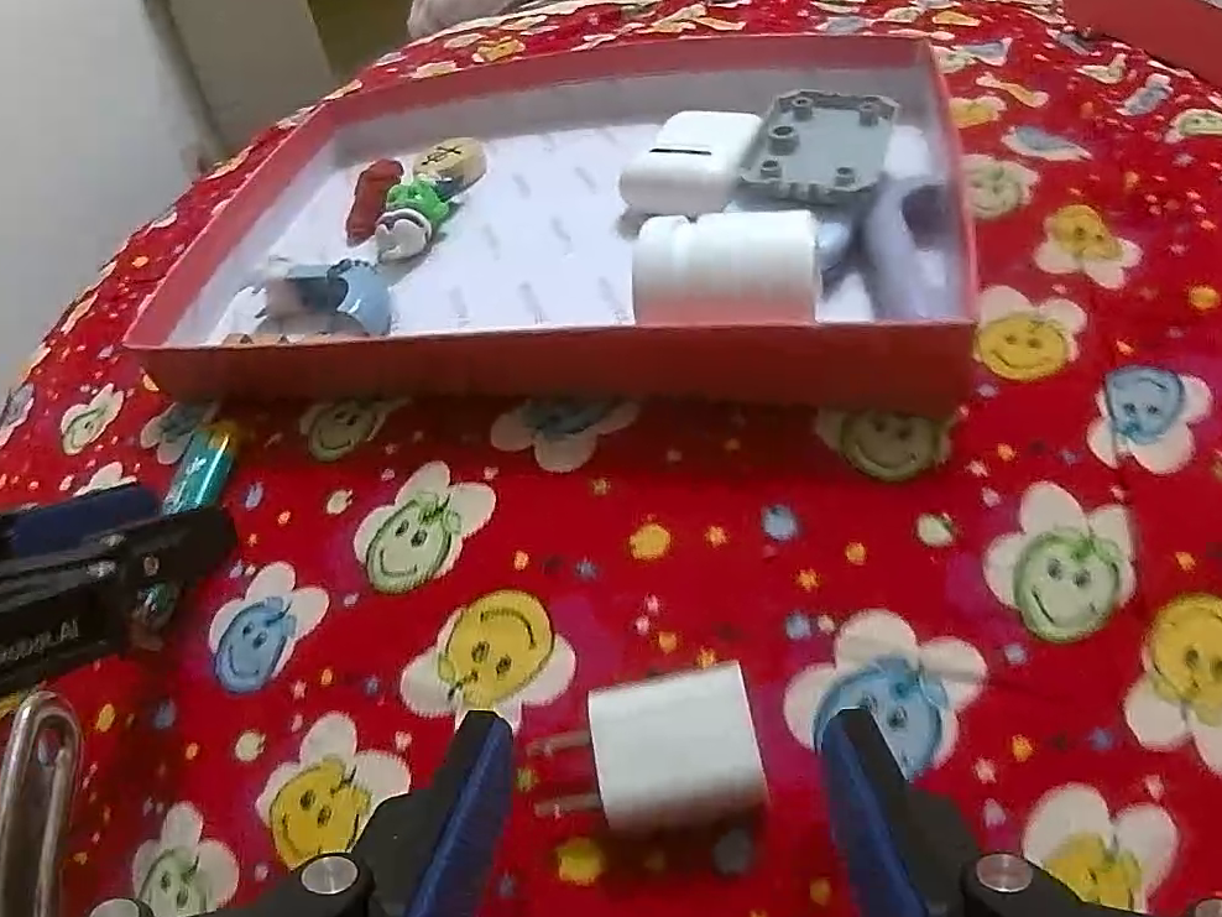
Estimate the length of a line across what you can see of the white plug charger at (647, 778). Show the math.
True size ≈ 2.6 cm
Edges: (628, 684), (658, 831)
Size in pixels = √((658 - 628)² + (831 - 684)²) = 150 px
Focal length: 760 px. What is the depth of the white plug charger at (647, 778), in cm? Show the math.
Distance = focal length · true size / size in pixels = 760 · 2.6 / 150 = 13.2 cm
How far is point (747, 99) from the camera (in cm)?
27.5
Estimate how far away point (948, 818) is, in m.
0.087
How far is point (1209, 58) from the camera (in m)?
0.292
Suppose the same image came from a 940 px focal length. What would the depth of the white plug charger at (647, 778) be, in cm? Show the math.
Distance = focal length · true size / size in pixels = 940 · 2.6 / 150 = 16.3 cm
